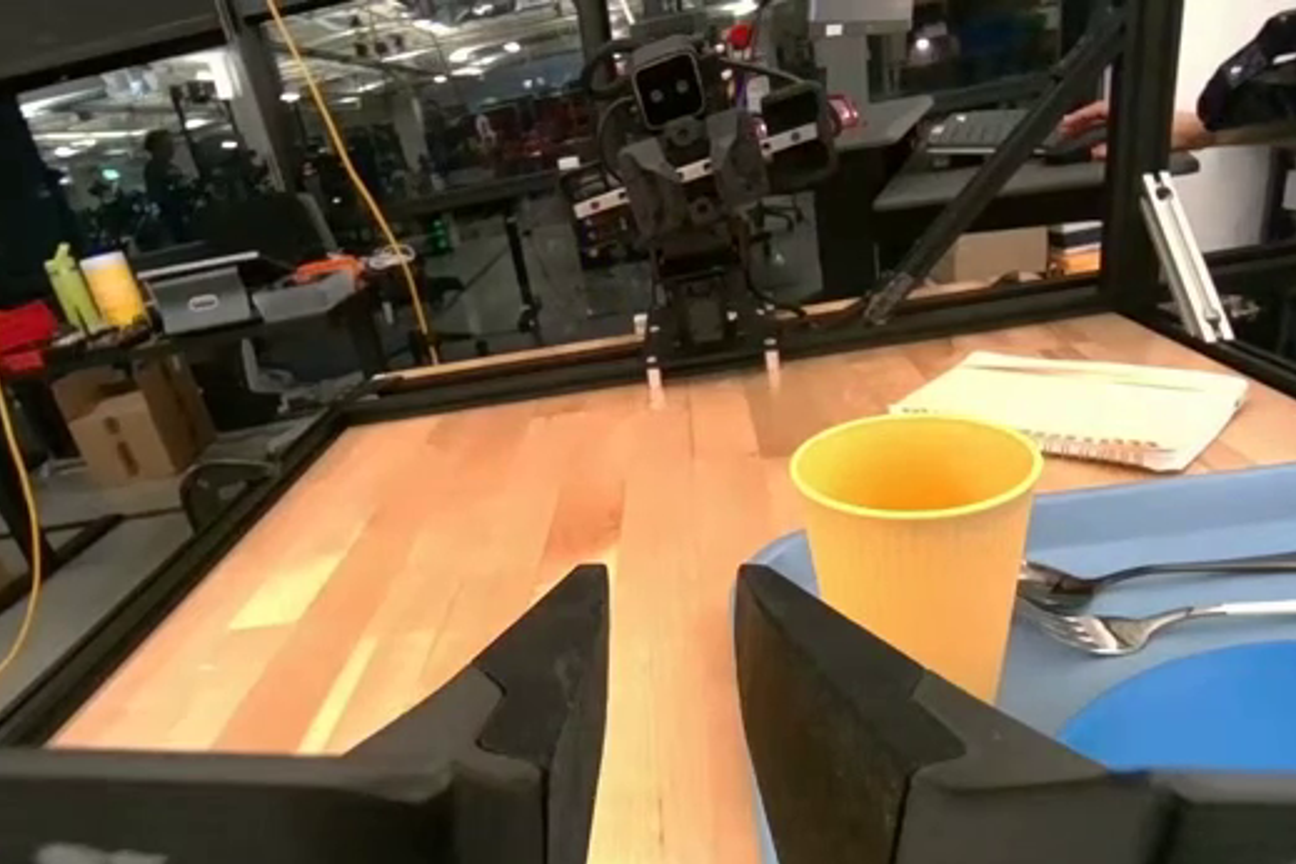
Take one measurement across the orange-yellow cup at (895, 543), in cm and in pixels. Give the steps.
Actual size: about 7.3 cm
Edge pixels: (807, 526), (1018, 567)
Size in pixels = sqrt((1018 - 807)^2 + (567 - 526)^2) = 215 px
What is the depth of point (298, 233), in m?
2.782
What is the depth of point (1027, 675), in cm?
34.9
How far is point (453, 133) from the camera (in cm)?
343.0
